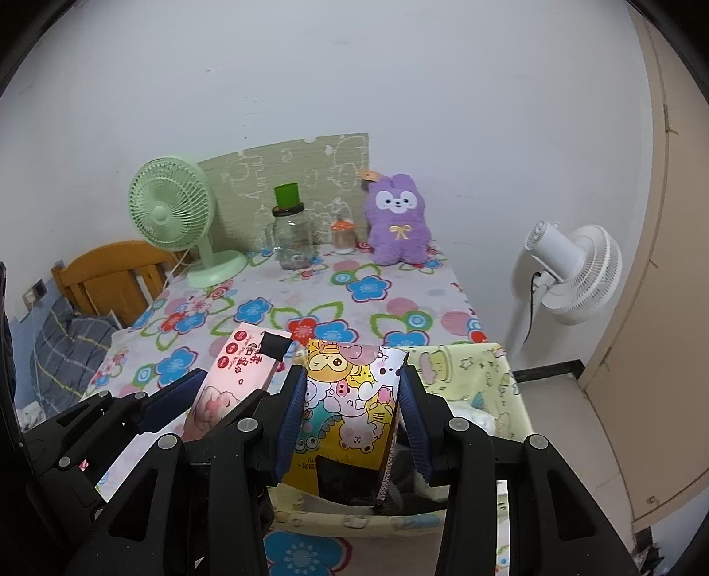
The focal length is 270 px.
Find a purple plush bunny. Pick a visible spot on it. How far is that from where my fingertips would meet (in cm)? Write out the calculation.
Where the fingertips would meet: at (354, 379), depth ≈ 12.9 cm
Purple plush bunny: at (399, 235), depth ≈ 54.7 cm
Ahead = object depth - fingertip depth = 54.7 - 12.9 = 41.8 cm
Right of the fingertips ≈ 9.7 cm
Down from the fingertips ≈ -17.9 cm
Straight-line distance = √(ahead² + right² + down²) = √(41.8² + 9.7² + (-17.9)²) = 46.5 cm
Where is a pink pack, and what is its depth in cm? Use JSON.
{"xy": [239, 371], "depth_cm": 14.4}
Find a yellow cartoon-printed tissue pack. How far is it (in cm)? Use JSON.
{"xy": [348, 426], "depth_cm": 10.5}
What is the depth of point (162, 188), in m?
0.40
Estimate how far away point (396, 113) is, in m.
0.52
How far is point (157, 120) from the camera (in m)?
0.48
